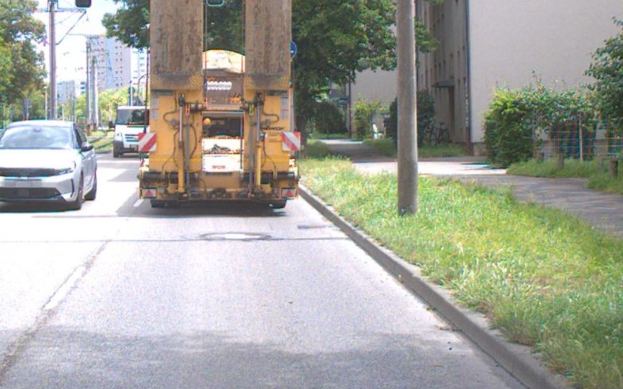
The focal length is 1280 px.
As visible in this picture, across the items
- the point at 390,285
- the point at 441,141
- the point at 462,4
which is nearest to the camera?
the point at 390,285

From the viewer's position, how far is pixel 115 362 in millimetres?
8057

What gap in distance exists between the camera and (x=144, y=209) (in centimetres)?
2141

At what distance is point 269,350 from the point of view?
850cm

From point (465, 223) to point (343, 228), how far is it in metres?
2.82

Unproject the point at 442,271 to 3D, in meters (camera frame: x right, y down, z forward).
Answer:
(1.14, 0.63, 11.23)

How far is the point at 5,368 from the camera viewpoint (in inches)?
308

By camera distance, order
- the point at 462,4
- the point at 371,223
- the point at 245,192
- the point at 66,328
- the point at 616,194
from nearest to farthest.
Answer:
the point at 66,328 < the point at 371,223 < the point at 245,192 < the point at 616,194 < the point at 462,4

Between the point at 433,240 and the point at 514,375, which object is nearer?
the point at 514,375

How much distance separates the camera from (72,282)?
11.8m

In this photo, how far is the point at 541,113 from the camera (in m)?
36.4

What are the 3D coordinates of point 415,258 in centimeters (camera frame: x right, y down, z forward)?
(102, 60, 1276)

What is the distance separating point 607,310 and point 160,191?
39.7 ft

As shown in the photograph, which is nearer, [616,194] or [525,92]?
[616,194]

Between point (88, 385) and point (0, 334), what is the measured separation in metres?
1.85

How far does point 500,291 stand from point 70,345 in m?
3.25

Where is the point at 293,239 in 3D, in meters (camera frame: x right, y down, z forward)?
(-0.23, 0.54, 16.18)

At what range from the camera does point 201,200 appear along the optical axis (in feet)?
64.8

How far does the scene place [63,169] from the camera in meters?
21.1

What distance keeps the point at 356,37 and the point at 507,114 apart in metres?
6.15

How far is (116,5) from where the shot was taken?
162ft

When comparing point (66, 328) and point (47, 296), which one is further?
point (47, 296)

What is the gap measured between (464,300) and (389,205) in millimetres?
7592
